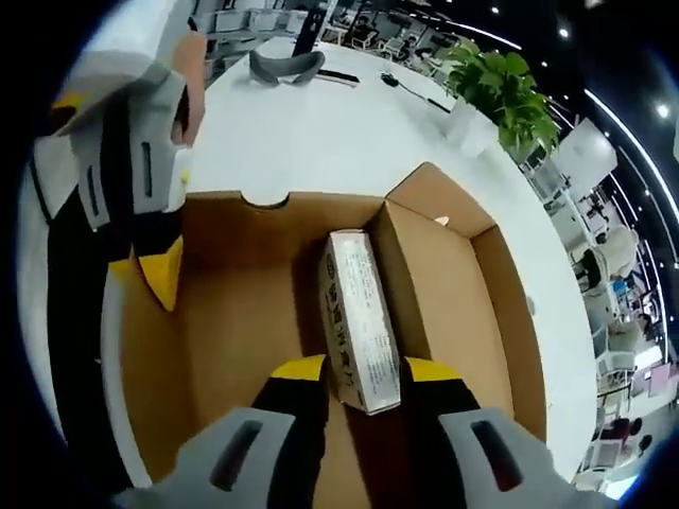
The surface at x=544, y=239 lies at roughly 48 cm from the camera.
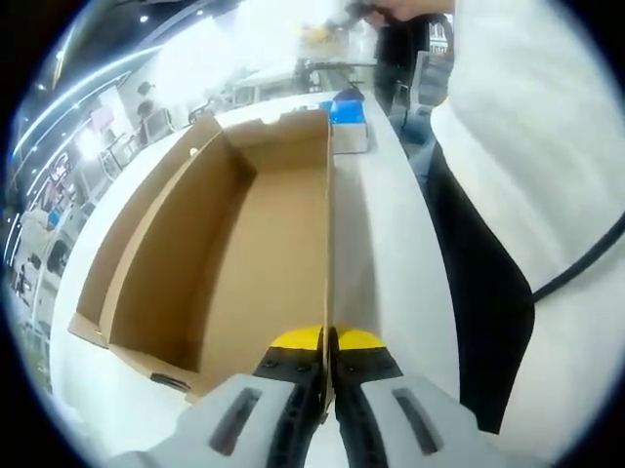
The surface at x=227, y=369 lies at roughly 14 cm from the camera.
